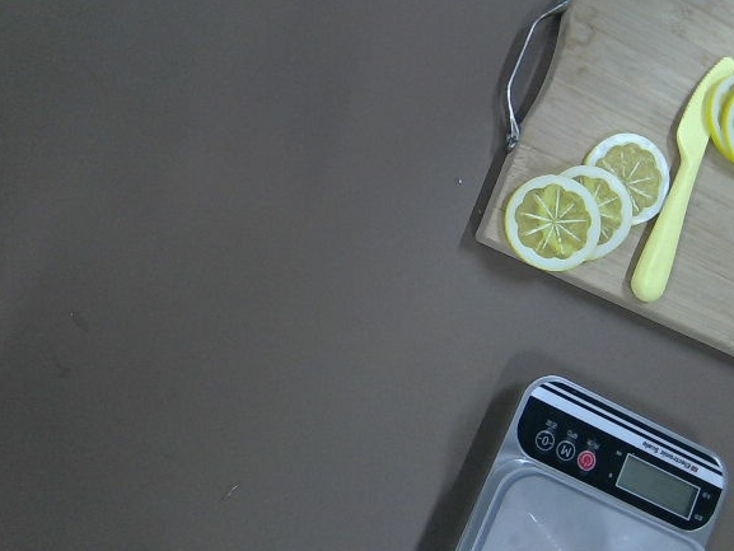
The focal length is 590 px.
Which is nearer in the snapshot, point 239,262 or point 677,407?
point 239,262

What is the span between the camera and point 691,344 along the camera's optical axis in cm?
39.2

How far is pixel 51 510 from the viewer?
1.083 feet

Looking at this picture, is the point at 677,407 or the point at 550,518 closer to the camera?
the point at 550,518

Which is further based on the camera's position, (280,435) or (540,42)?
(540,42)

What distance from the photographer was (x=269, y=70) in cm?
36.3

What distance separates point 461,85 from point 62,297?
0.272 metres

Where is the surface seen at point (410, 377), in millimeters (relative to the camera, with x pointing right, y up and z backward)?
(27, -63, -363)

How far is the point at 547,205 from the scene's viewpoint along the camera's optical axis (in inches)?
14.00

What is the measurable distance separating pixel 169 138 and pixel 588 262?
264 millimetres

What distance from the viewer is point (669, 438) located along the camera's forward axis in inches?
14.25

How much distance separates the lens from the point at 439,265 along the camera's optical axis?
0.371m

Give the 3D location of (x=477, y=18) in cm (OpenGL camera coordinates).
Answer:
(7.2, 16.6, -38.4)

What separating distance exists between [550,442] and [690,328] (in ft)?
0.391

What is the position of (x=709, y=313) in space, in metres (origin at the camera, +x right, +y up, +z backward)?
(0.219, -0.024, -0.376)

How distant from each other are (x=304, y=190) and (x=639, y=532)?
28.1cm

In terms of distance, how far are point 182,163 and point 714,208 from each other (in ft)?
1.102

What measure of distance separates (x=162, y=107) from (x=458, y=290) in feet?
0.690

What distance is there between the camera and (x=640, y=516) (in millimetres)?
340

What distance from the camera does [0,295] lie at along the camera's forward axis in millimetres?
334

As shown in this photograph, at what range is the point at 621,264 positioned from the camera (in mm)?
368
